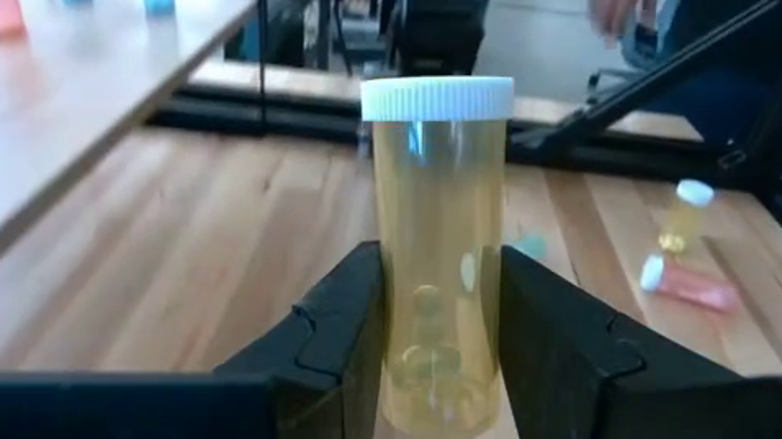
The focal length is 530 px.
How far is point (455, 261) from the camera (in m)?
0.093
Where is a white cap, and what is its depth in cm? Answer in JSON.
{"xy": [450, 97], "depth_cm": 8.8}
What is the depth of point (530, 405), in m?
0.082
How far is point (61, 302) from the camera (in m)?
0.343
